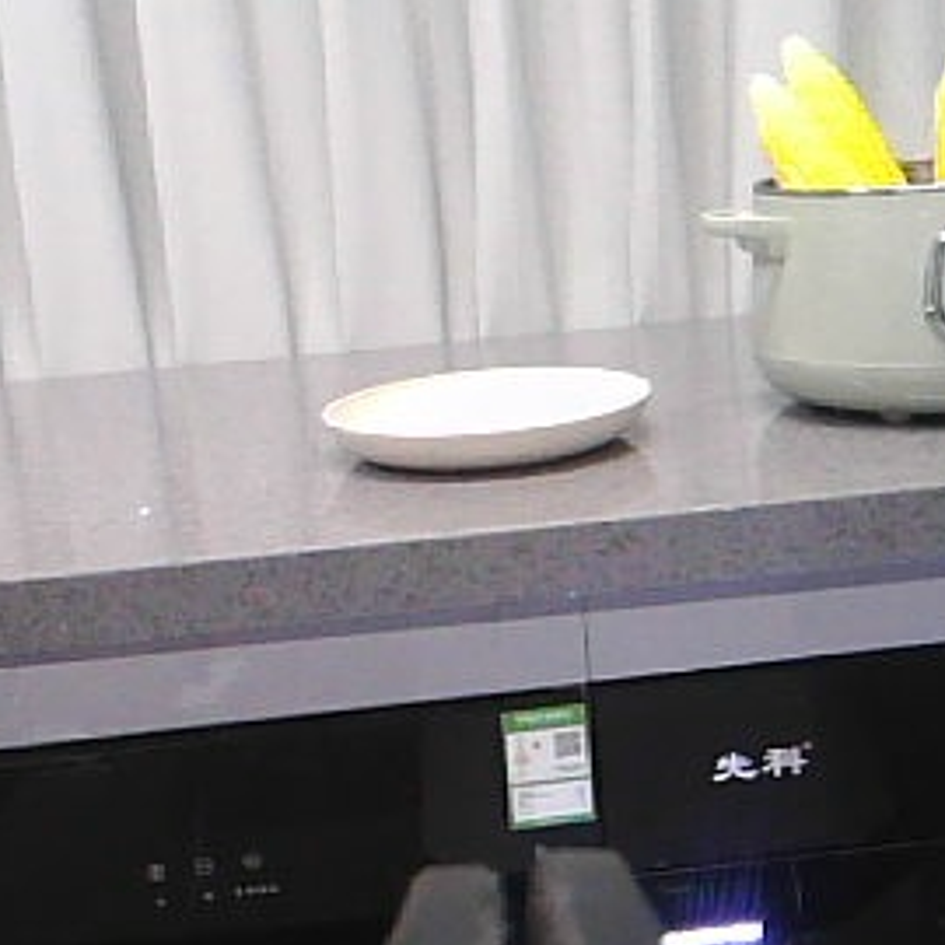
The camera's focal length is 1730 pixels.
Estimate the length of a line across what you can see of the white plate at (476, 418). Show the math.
Physical size ≈ 18.8 cm
Edge pixels: (323, 418), (631, 418)
Size in pixels = 631 - 323 = 308 px
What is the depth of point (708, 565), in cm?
85.6
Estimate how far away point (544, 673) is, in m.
0.876
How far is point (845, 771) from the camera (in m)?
0.916
